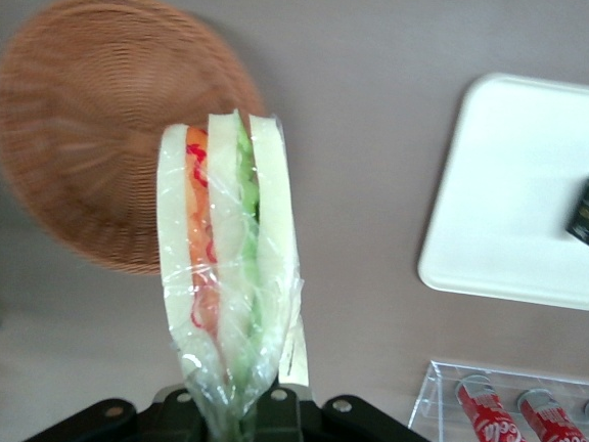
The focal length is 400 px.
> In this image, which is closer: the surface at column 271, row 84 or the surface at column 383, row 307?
The surface at column 271, row 84
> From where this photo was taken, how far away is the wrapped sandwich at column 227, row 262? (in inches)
5.1 inches
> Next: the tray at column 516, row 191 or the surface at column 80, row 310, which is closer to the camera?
The tray at column 516, row 191
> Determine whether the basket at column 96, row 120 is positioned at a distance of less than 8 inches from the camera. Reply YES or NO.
NO
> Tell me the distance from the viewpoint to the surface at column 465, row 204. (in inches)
18.6 inches
